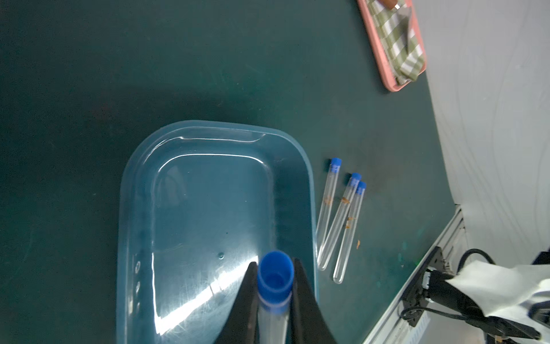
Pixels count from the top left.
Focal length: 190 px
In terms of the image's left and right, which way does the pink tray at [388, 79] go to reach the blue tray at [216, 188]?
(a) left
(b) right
a
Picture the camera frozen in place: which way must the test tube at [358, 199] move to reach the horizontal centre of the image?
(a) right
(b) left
b
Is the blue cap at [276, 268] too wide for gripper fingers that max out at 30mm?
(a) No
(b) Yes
a
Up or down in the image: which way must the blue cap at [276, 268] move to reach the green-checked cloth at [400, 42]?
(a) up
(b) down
a
